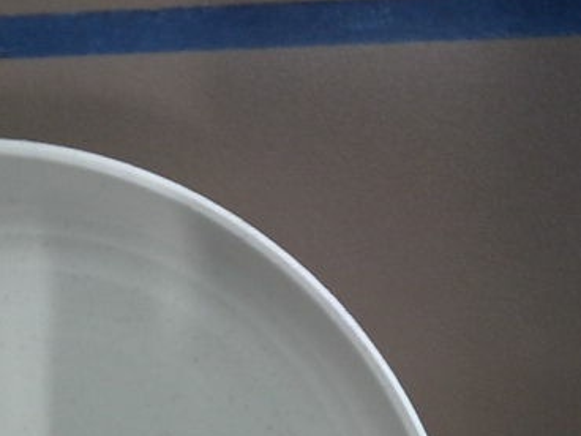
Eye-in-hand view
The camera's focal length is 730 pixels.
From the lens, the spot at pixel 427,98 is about 16.5 centimeters away.
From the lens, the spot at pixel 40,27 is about 17.6 centimeters away.
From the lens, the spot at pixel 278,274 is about 15.1 centimeters away.
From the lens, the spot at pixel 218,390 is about 16.7 centimeters away.
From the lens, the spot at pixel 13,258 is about 17.0 centimeters away.
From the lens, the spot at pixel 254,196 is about 17.1 centimeters away.
